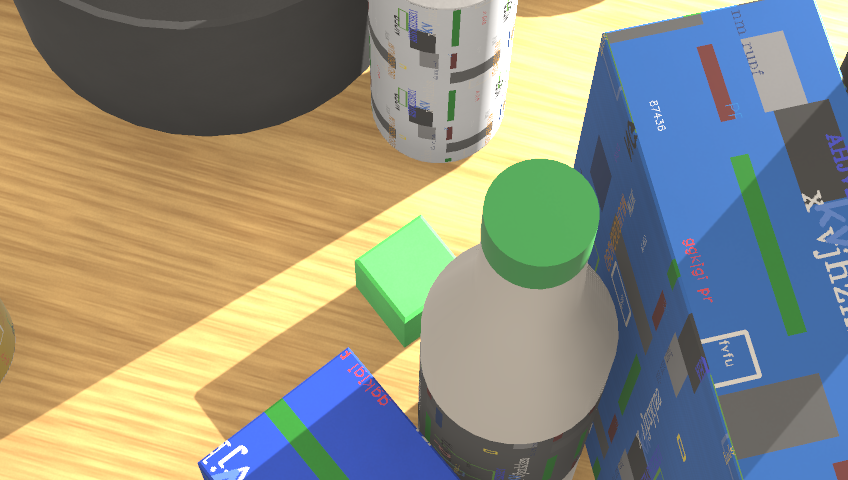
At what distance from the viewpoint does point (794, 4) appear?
20.25 inches

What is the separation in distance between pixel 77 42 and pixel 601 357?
0.25m

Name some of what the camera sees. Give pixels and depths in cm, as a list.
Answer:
- cube [402, 276]: 68.5 cm

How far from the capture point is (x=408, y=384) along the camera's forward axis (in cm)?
70.2

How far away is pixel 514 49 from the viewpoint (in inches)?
29.69

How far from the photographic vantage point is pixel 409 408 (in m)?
0.70

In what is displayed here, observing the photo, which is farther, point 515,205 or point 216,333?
point 216,333

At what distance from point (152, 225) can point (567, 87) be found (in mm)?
174

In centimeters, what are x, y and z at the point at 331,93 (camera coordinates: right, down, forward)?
(-3.7, -5.8, 74.1)

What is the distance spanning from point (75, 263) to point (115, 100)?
65 mm

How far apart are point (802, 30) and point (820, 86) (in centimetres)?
1.7

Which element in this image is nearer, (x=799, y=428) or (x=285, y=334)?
(x=799, y=428)

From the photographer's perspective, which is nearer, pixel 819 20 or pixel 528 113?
pixel 819 20

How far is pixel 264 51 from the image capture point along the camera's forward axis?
0.68 metres

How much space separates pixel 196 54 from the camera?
26.32 inches

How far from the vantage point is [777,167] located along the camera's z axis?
49.6 centimetres

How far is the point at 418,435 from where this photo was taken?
618 mm

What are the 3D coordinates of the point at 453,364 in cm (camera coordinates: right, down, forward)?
(0.9, 3.7, 54.8)
